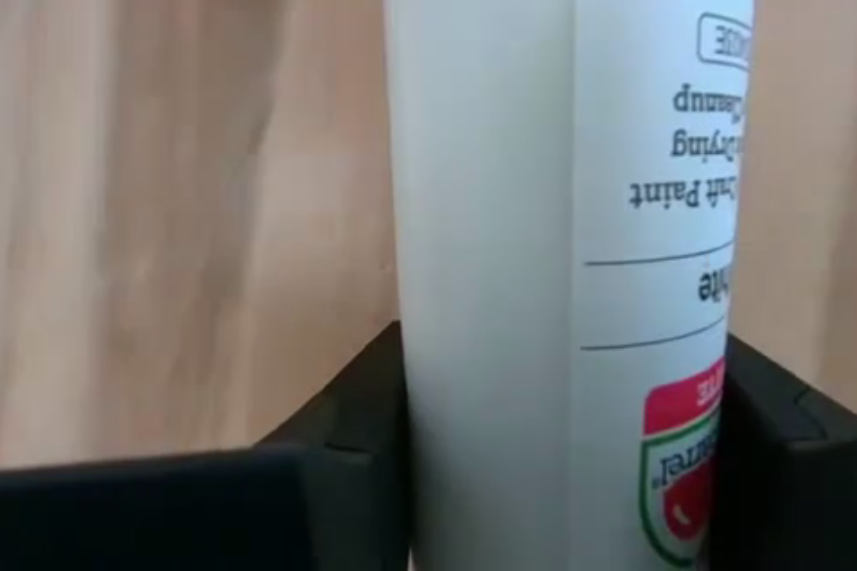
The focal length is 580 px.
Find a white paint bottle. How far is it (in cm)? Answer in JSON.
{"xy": [570, 26], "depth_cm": 6.3}
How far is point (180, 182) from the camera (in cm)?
12.5
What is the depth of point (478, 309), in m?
0.069
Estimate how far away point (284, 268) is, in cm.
12.7
